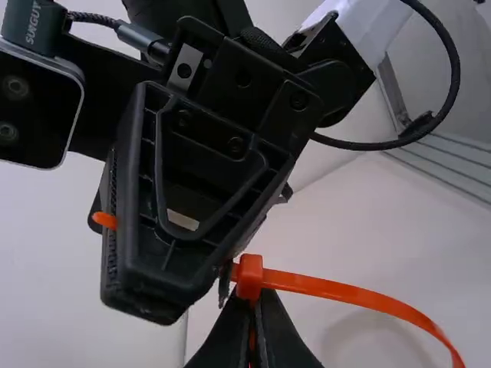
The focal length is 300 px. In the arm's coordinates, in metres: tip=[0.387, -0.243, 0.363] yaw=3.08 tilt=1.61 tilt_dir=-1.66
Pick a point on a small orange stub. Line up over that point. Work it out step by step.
Small orange stub: at (253, 281)
Where the gripper would land: (253, 295)
Error right in the picture ≈ 0.009 m
Error up in the picture ≈ -0.011 m (measured parallel to the ground, though from here the point appears above the landing spot)
Picture right, in the arm's axes = (cos(yaw), sin(yaw)) = (cos(3.08), sin(3.08)) = (-0.998, 0.062)
Picture up, in the arm's axes = (-sin(yaw), cos(yaw)) = (-0.062, -0.998)
Move = error right × picture right + error up × picture up = 0.009 × (-0.998, 0.062) + (-0.011) × (-0.062, -0.998) = (-0.008, 0.012) m
Target = tip + move = (0.387, -0.243) + (-0.008, 0.012) = (0.379, -0.231) m
Length of the move = √((-0.008)² + 0.012²) = 0.014 m
Lined up to begin with (within 0.02 m)? 0.014 < 0.02, so yes
